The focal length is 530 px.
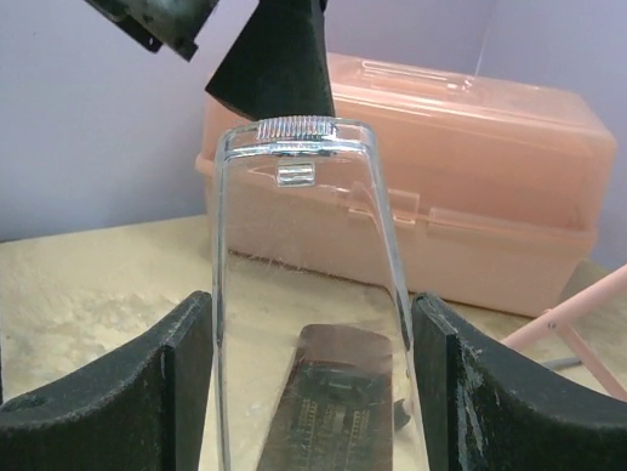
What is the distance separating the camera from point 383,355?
0.131m

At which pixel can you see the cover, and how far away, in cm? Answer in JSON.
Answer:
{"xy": [342, 423], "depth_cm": 13.2}

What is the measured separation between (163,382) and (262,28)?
0.605 feet

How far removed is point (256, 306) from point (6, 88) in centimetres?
58.0

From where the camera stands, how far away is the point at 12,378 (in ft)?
1.414

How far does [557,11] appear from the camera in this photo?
75.2 cm

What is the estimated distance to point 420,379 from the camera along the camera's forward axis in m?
0.130

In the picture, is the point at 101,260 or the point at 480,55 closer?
the point at 101,260

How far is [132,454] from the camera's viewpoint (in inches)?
3.04

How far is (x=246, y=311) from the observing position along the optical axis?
128 mm

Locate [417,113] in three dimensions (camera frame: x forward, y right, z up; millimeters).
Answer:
(499, 99, 115)

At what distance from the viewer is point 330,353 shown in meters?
0.130

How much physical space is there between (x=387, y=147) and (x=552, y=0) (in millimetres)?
447

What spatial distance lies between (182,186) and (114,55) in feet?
0.621

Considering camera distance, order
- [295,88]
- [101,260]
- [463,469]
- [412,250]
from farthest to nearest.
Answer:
[101,260], [412,250], [295,88], [463,469]

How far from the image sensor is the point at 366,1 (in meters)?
0.735

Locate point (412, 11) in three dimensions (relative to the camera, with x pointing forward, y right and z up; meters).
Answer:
(0.778, 0.147, 0.329)

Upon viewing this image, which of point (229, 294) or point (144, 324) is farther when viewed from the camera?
point (144, 324)
